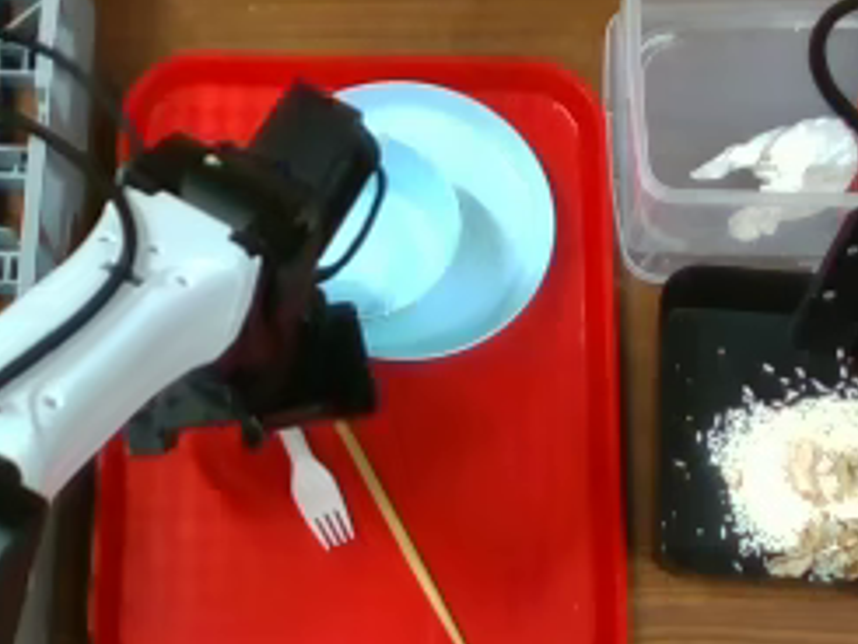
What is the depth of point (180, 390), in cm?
80.9
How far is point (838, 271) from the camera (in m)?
0.648
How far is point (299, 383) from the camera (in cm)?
80.7
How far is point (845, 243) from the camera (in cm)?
65.0
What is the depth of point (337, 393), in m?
0.804
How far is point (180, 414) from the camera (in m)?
0.805
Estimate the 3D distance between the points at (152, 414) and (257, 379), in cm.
6.8
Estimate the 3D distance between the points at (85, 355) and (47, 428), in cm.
4.0
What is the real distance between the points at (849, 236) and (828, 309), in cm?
3.1
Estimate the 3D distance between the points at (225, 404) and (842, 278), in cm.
29.8
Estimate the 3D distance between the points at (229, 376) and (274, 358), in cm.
2.4
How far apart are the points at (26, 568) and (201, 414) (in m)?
0.323
